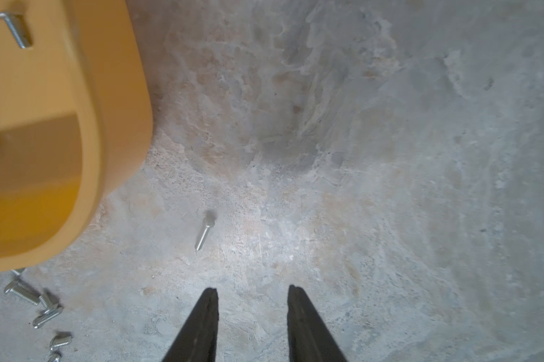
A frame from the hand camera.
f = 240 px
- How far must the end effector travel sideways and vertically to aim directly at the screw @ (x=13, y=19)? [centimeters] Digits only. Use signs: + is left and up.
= [+12.7, +9.5]
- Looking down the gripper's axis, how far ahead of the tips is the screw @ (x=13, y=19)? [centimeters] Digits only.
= 8.0
